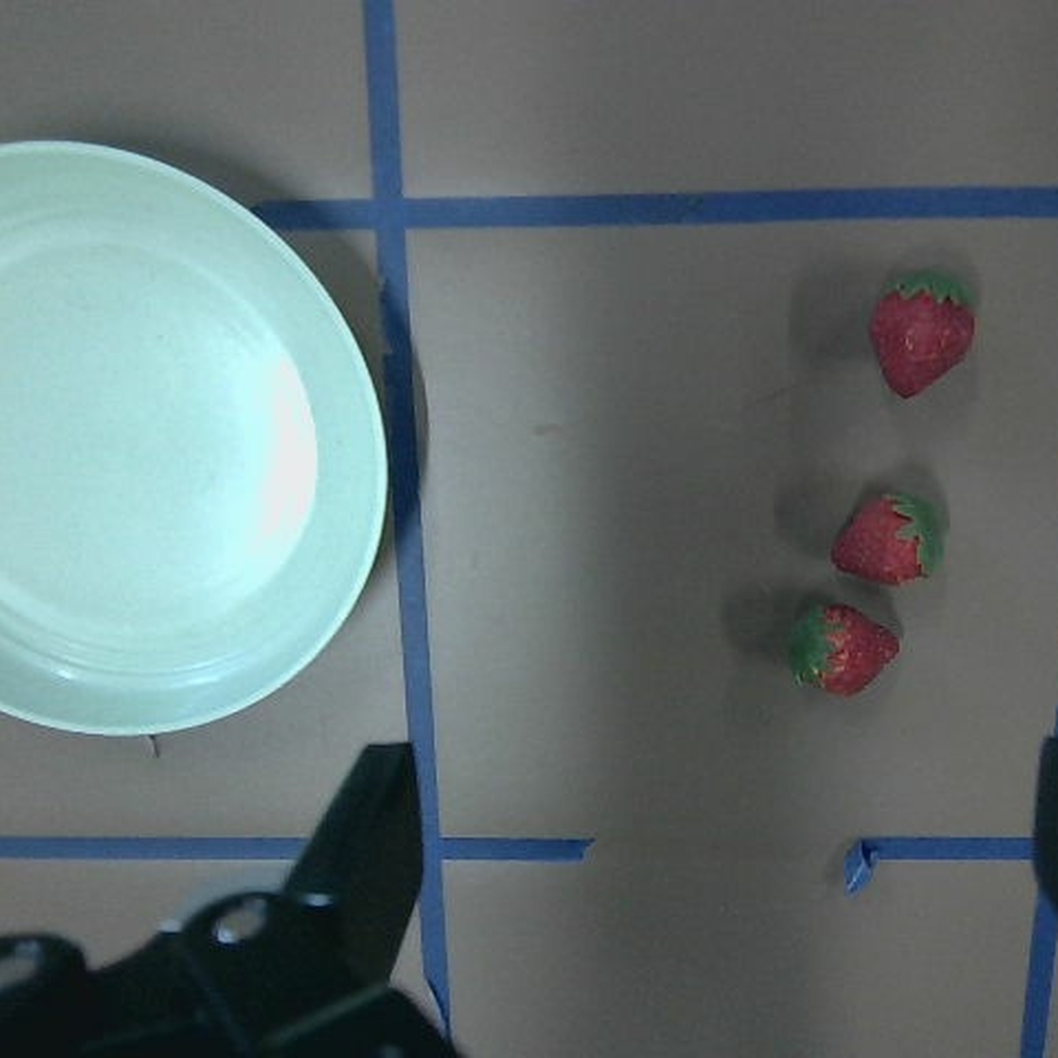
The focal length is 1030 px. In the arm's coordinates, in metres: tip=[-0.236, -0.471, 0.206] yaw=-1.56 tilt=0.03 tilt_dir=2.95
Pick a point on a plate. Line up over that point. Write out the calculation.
Plate: pixel (126, 441)
Where the gripper would land: (699, 499)
Error right in the image: about -0.196 m
Error up in the image: about 0.024 m
Image right, in the arm's axes = (cos(yaw), sin(yaw)) = (cos(-1.56), sin(-1.56)) = (0.011, -1.000)
Image up, in the arm's axes = (-sin(yaw), cos(yaw)) = (1.000, 0.011)
Move = error right * image right + error up * image up = -0.196 * (0.011, -1.000) + 0.024 * (1.000, 0.011) = (0.022, 0.196) m
Target = tip + move = (-0.236, -0.471) + (0.022, 0.196) = (-0.214, -0.275) m
Length of the move = sqrt(0.022^2 + 0.196^2) = 0.197 m
Lined up to begin with (within 0.02 m)? 0.197 >= 0.02, so no
